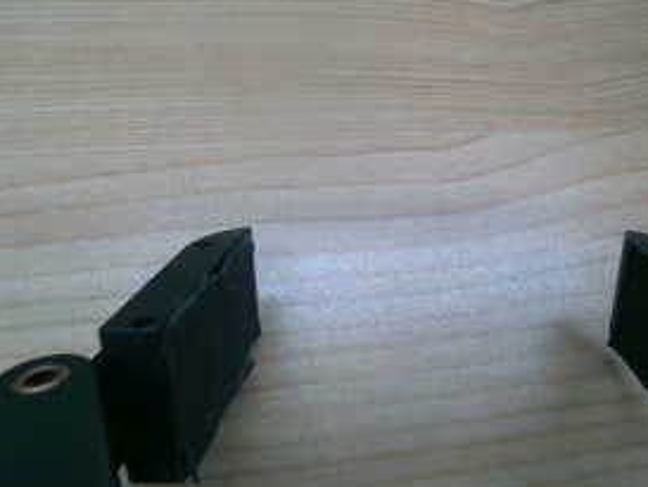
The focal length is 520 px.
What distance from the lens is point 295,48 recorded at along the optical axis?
0.145 m

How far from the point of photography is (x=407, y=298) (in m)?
0.110

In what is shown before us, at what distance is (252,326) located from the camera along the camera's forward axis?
99mm

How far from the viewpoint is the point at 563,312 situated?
0.348 feet

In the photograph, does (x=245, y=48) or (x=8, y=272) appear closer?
(x=8, y=272)

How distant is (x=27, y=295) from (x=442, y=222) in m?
0.091

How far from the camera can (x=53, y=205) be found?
125mm

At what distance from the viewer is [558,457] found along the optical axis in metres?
0.094

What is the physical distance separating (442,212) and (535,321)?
0.106 feet

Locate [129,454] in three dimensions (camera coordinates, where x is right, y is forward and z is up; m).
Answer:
(-0.025, 0.071, -0.027)

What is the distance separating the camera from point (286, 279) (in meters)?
0.114

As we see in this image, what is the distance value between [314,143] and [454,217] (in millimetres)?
39

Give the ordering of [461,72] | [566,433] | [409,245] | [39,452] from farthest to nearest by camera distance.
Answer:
[461,72] > [409,245] > [566,433] > [39,452]

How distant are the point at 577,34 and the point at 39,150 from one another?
0.150 meters

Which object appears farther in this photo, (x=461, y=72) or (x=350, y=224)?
(x=461, y=72)

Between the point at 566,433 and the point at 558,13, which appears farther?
the point at 558,13

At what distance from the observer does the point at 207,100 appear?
0.138 meters

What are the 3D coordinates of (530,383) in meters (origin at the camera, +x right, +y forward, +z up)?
(0.041, 0.100, -0.028)

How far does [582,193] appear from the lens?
119mm

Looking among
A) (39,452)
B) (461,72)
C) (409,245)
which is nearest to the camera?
(39,452)

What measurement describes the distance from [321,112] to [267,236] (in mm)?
38

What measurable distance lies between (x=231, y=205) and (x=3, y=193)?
5.3 centimetres

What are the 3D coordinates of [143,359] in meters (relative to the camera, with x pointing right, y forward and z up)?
(-0.022, 0.066, -0.014)
